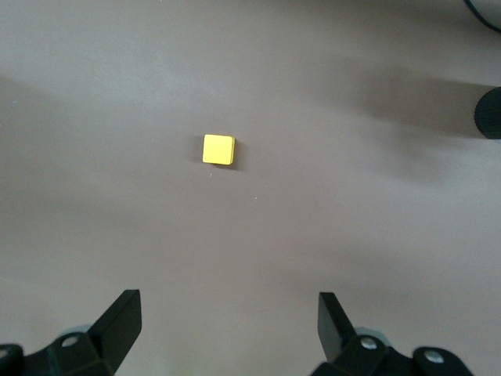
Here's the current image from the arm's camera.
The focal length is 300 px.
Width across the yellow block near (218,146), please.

I'd put it at 2.1 inches.

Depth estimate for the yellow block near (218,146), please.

About 21.1 inches from the camera.

